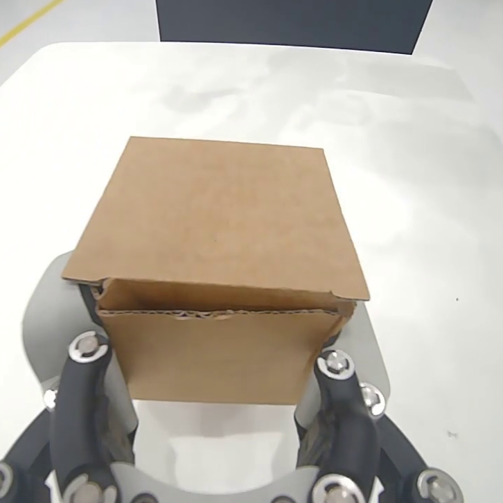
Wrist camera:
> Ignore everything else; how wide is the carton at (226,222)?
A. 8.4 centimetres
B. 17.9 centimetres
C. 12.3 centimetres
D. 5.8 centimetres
A. 8.4 centimetres
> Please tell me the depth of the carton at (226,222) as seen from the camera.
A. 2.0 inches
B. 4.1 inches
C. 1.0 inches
B. 4.1 inches
